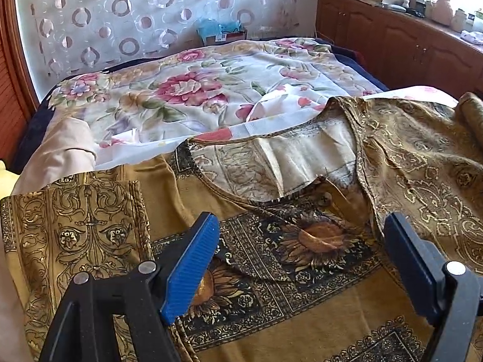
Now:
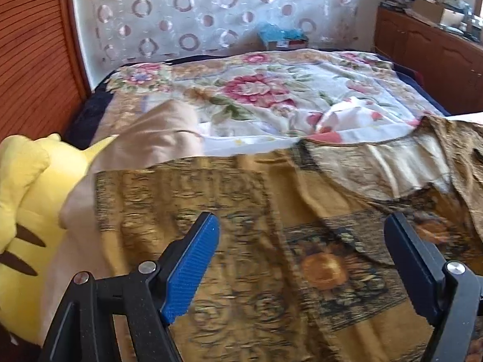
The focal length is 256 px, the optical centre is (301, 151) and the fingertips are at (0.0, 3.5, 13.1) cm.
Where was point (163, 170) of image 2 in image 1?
[49, 191]
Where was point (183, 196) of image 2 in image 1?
[64, 214]
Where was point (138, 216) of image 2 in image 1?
[32, 237]
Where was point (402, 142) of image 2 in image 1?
[301, 130]
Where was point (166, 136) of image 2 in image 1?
[57, 155]
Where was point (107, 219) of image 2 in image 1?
[10, 241]
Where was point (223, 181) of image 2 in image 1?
[99, 195]
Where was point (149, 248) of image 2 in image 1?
[38, 266]
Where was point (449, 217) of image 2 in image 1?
[348, 216]
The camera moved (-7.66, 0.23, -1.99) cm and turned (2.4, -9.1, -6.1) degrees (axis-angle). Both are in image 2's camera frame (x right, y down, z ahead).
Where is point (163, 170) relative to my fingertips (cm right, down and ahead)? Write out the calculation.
Match in image 1: (49, 191)
Lens distortion: too large to triangulate
Depth by eye ≈ 17.9 cm
Right of the camera ≈ -10.8 cm
Down from the camera ≈ 1.5 cm
From the fingertips = (right, down, depth) - fingertips = (-10.8, 1.5, 17.9) - (0.0, 3.5, 13.1) = (-10.8, -2.0, 4.8) cm
Is that point where the fingertips would close? no
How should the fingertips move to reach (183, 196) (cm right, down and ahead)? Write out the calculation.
Match in image 1: (64, 214)
Lens distortion: too large to triangulate
Depth by eye ≈ 17.4 cm
Right of the camera ≈ -8.8 cm
Down from the camera ≈ 3.4 cm
From the fingertips = (right, down, depth) - fingertips = (-8.8, 3.4, 17.4) - (0.0, 3.5, 13.1) = (-8.8, -0.1, 4.3) cm
Is that point where the fingertips would close? no
